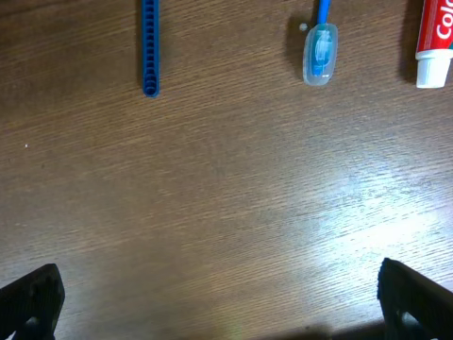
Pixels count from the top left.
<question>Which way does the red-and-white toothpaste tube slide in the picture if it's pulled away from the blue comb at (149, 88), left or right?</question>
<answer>right</answer>
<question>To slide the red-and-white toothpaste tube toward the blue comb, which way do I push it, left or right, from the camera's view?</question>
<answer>left</answer>
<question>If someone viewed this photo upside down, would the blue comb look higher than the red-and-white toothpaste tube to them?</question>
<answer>yes</answer>
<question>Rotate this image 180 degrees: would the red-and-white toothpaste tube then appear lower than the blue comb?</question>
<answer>yes</answer>
